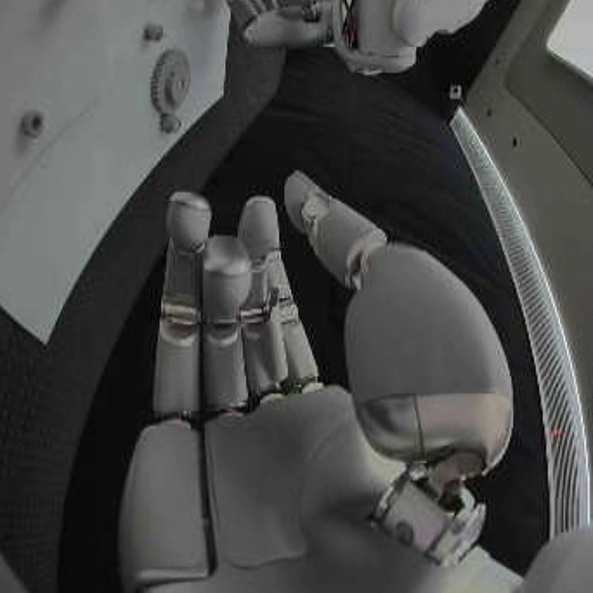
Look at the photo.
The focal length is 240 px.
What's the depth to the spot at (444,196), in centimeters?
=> I'd say 109.5 centimeters.
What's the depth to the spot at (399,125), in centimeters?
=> I'd say 134.4 centimeters.
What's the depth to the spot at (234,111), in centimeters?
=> I'd say 40.9 centimeters.
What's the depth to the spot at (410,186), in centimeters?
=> I'd say 106.8 centimeters.
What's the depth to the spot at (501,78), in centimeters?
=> I'd say 108.5 centimeters.
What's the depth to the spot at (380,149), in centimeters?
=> I'd say 115.5 centimeters.
